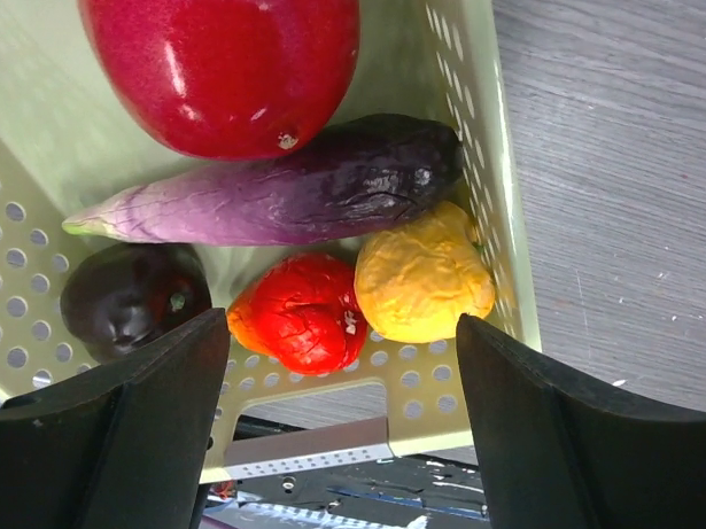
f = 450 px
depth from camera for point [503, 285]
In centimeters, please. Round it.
15 cm from the camera.
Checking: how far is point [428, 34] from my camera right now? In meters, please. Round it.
Estimated at 0.16 m.
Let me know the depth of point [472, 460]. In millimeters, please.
The camera is 335 mm from point [472, 460].
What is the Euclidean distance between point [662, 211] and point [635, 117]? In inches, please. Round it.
Around 2 in.
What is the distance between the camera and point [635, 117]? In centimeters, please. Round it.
The depth is 18 cm.
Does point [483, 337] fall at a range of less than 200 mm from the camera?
yes
